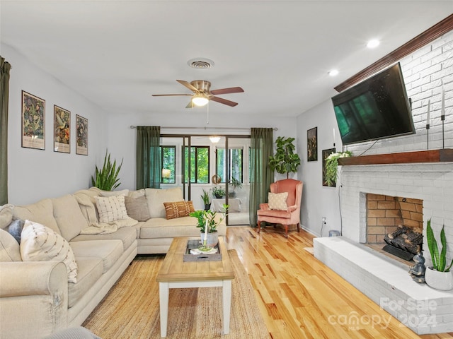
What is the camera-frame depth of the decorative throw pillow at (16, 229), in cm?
207.8
